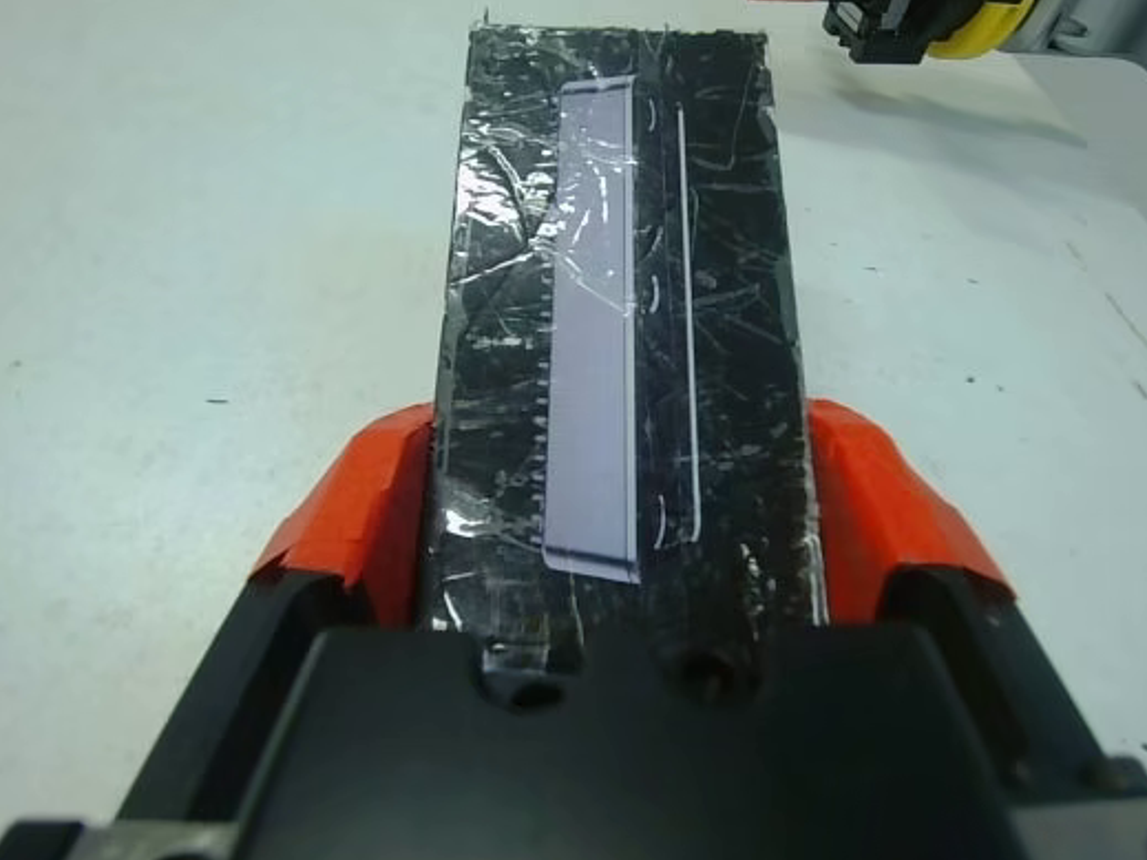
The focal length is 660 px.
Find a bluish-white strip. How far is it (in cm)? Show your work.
Position in the image: (600, 326)
Opposite edges: (551, 330), (635, 330)
Span in pixels = 635 - 551 = 84 px
Real span: about 1.4 cm
Depth = focal length * real span / span in pixels = 660 * 1.4 / 84 = 11.0 cm
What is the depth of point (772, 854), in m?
0.045
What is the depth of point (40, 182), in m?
0.147
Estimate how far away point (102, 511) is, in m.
0.108
